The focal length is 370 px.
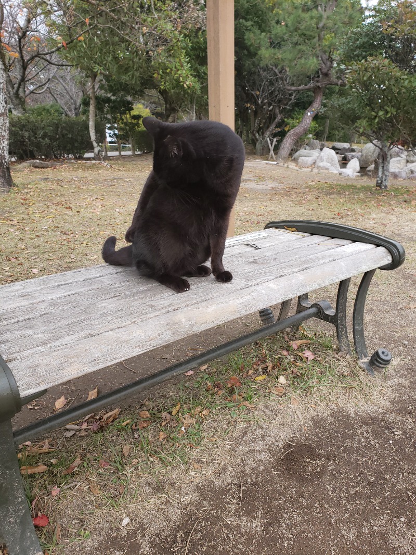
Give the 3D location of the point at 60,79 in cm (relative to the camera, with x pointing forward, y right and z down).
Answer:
(1878, -742, -996)

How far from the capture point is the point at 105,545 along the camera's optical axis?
1223 millimetres

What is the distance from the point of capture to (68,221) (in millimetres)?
5016

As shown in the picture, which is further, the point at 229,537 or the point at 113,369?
the point at 113,369

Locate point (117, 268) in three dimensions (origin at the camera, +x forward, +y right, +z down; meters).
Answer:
(1.77, -0.43, -0.04)

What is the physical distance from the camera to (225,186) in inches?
57.7

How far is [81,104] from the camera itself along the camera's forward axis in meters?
15.5

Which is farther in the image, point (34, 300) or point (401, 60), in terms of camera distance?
point (401, 60)

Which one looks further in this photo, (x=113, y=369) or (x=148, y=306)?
(x=113, y=369)

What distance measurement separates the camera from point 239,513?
1323 millimetres

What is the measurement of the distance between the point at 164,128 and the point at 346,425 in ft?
5.08

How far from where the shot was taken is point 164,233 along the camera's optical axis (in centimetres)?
151

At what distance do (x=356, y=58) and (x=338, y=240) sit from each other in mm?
8329

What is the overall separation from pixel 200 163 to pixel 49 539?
4.59ft

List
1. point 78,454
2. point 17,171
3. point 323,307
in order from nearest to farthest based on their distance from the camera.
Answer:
point 78,454 < point 323,307 < point 17,171

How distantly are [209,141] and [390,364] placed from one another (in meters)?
1.65

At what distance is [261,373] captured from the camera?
2129 millimetres

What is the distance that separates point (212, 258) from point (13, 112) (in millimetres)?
14788

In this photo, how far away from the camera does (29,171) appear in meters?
8.92

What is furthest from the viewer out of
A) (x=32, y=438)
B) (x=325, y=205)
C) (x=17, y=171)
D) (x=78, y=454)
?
(x=17, y=171)

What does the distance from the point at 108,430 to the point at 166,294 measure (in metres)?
0.75

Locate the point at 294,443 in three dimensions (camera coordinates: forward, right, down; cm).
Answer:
(164, 38, 73)

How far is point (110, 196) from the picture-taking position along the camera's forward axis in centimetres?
662
